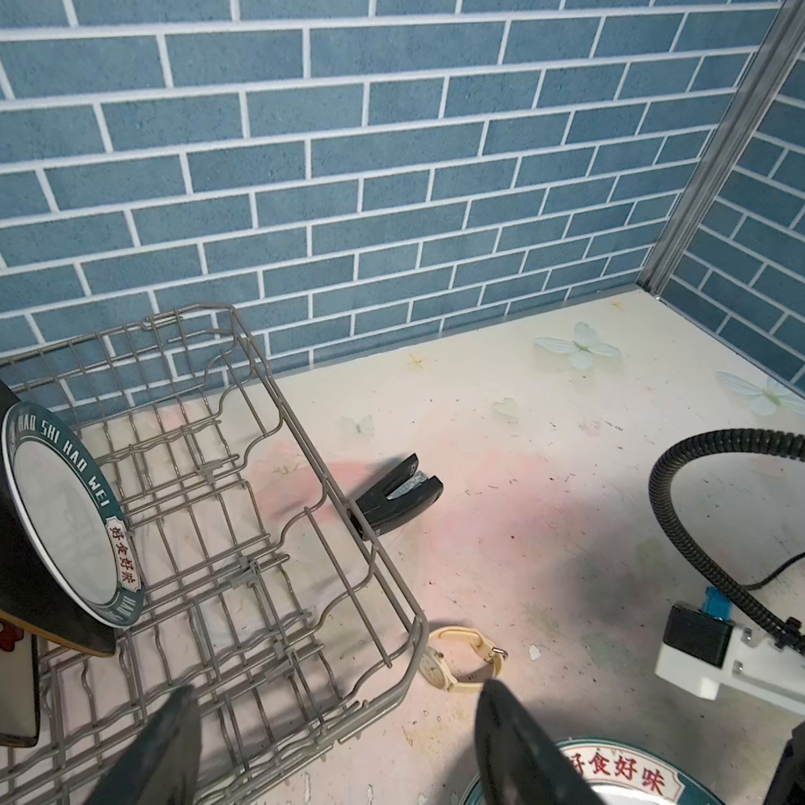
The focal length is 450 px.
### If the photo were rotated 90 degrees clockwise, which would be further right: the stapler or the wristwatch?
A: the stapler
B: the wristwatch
A

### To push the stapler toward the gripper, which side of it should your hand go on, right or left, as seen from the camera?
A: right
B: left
A

